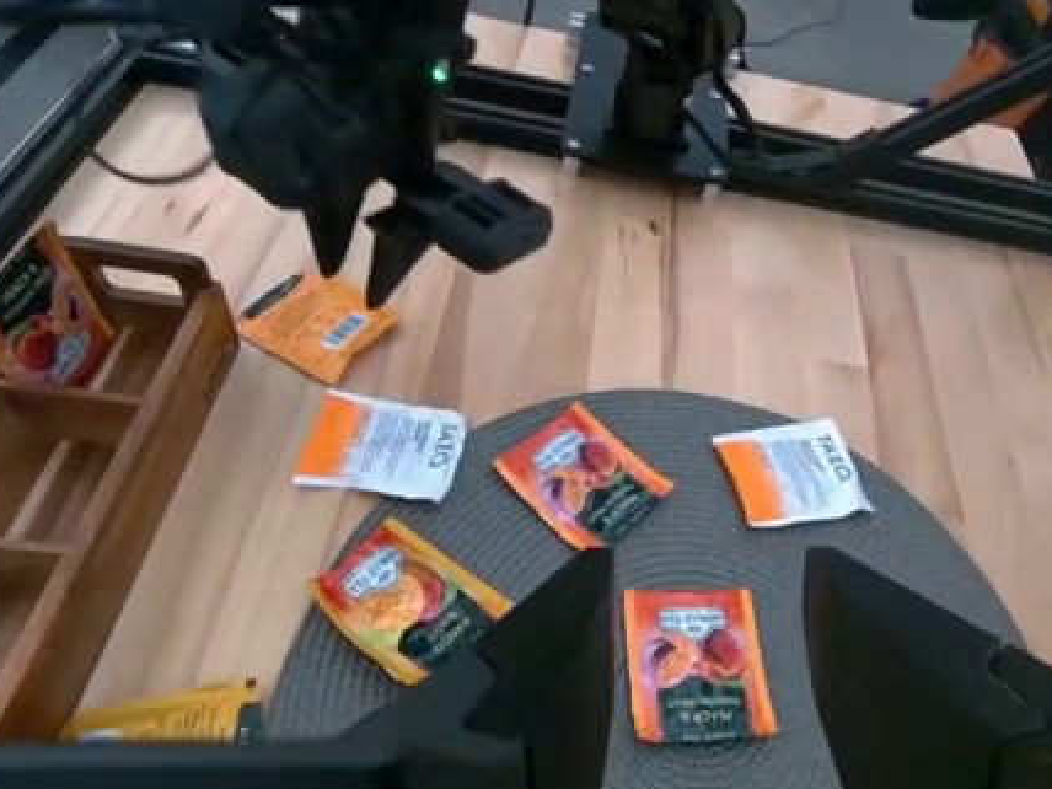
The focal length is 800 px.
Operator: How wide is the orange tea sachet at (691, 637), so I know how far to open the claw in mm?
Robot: 64mm
